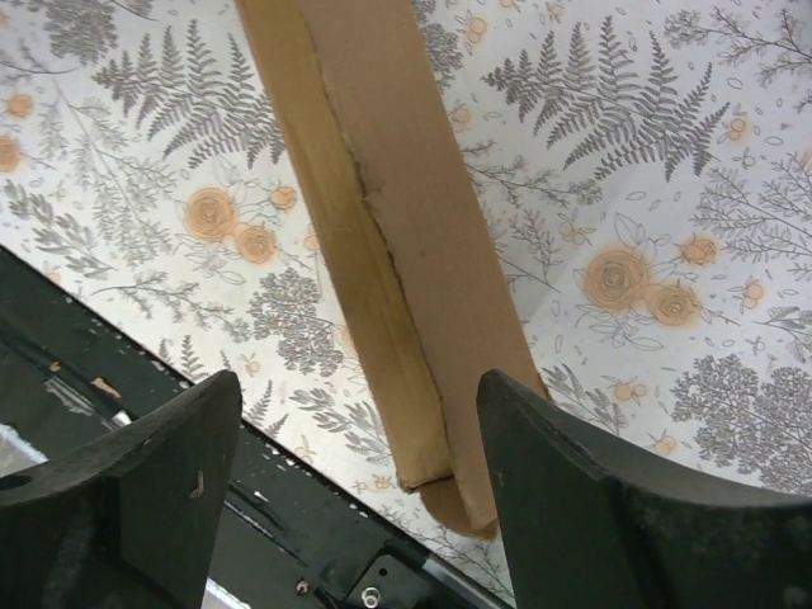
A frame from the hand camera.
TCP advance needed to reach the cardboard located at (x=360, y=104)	4 in.
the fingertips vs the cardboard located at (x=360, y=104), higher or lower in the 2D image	Lower.
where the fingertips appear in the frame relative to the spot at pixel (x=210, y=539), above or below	Above.
